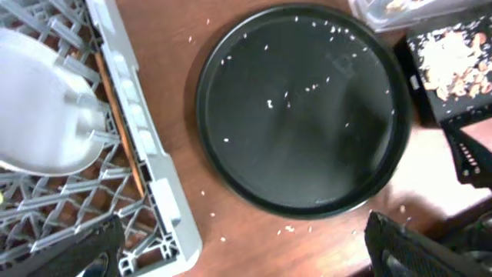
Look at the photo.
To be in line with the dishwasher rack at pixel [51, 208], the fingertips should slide 30.0 centimetres left.
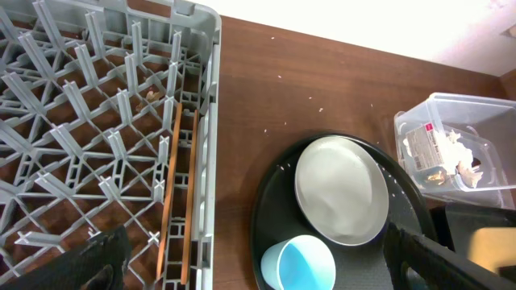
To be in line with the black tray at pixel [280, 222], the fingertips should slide 3.3 centimetres right.
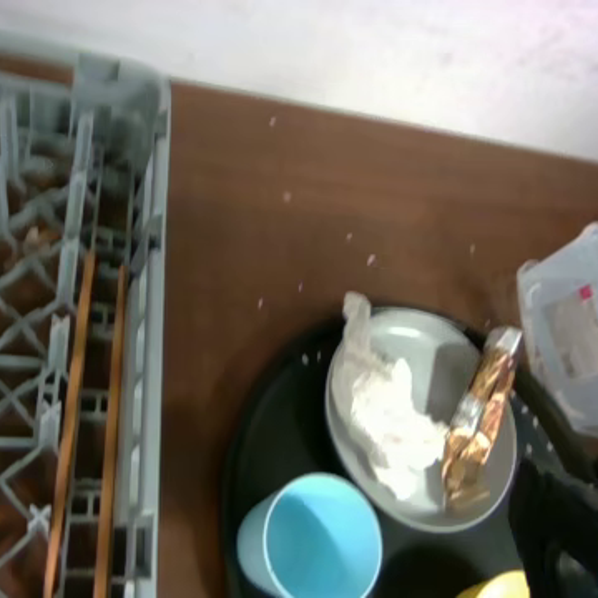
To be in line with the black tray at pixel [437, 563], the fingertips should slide 14.8 centimetres right.
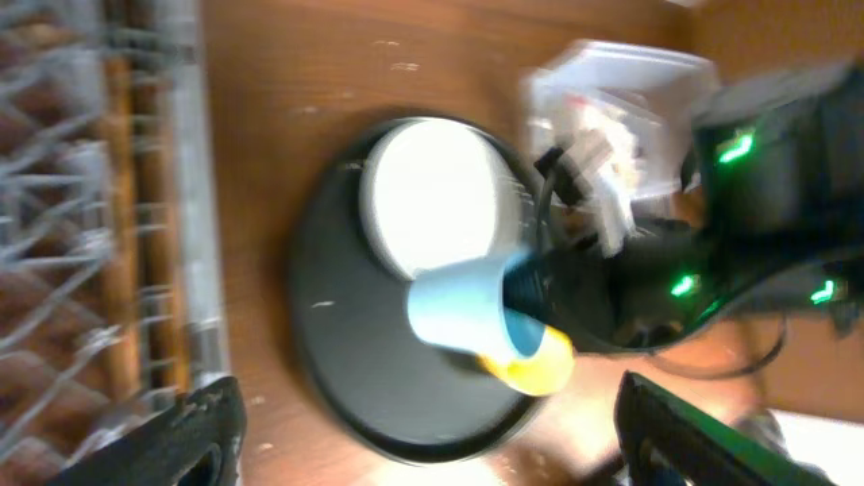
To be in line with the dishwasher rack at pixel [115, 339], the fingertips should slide 22.0 centimetres left.
